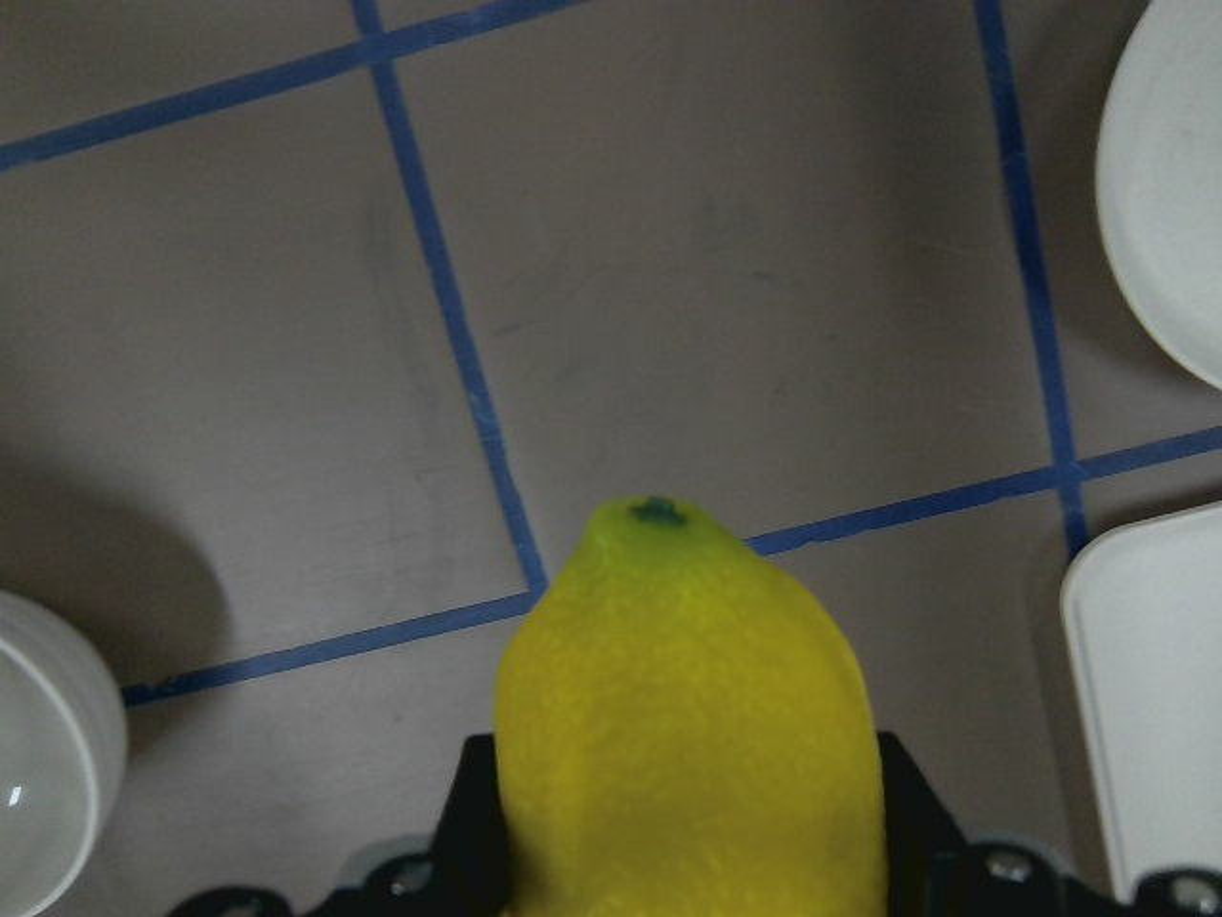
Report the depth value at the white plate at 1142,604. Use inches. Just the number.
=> 15.5
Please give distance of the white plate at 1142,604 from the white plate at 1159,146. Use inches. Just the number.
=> 7.7
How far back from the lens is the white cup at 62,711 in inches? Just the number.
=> 13.1
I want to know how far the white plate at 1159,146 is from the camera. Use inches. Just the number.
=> 13.8
